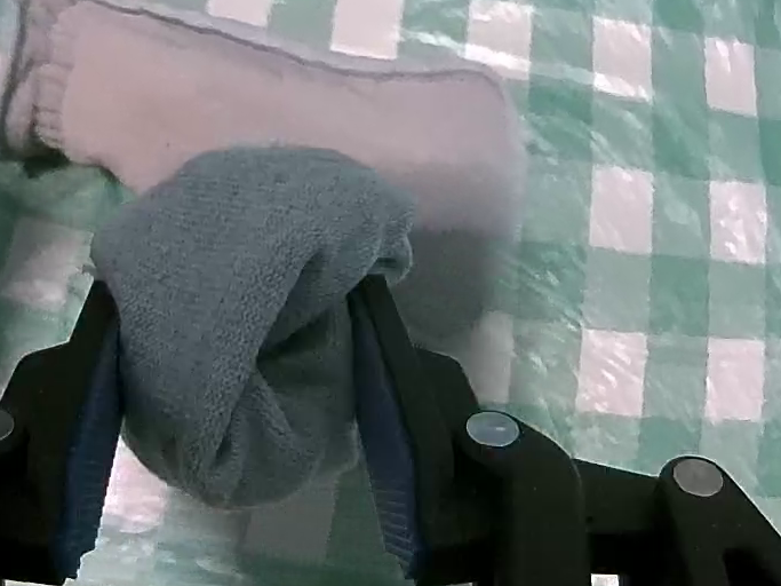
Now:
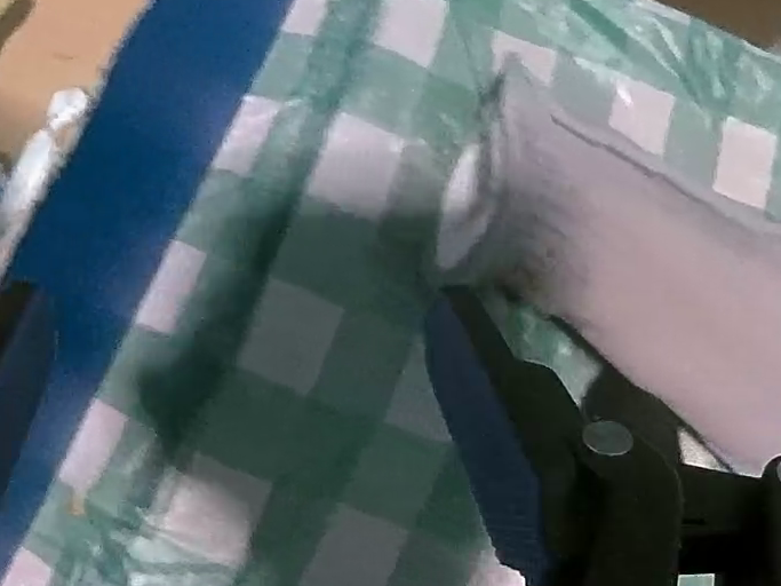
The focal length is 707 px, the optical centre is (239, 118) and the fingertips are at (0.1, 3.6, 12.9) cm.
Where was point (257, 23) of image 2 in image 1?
out of view
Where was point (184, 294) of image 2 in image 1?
out of view
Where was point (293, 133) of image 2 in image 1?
out of view
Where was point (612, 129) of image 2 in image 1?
[196, 5]
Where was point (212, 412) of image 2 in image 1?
out of view
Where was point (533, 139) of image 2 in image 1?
[52, 13]
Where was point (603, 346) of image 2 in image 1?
[127, 185]
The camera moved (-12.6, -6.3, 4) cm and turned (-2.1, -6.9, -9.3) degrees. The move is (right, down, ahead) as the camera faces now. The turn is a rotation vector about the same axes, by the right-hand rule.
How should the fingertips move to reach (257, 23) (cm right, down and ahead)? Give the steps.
Match in image 1: out of view, so can't triangulate
Estimated depth ≈ 28.2 cm
Right of the camera = (x − centre x) × depth / focal length = (257 − 239) × 28.2 / 707 = 0.7 cm
Down from the camera = (y − centre y) × depth / focal length = (23 − 118) × 28.2 / 707 = -3.8 cm
From the fingertips = (right, down, depth) − fingertips = (0.7, -3.8, 28.2) − (0.1, 3.6, 12.9) = (0.6, -7.4, 15.3) cm
Would closing now pinch that exact spot? no
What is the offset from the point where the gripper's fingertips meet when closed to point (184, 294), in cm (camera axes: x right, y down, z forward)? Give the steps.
Match in image 1: out of view, so can't triangulate
Estimated depth ≈ 26.0 cm
Right of the camera = (x − centre x) × depth / focal length = (184 − 239) × 26.0 / 707 = -2.0 cm
Down from the camera = (y − centre y) × depth / focal length = (294 − 118) × 26.0 / 707 = 6.5 cm
From the fingertips = (right, down, depth) − fingertips = (-2.0, 6.5, 26.0) − (0.1, 3.6, 12.9) = (-2.1, 2.9, 13.1) cm
Would closing now pinch that exact spot? no
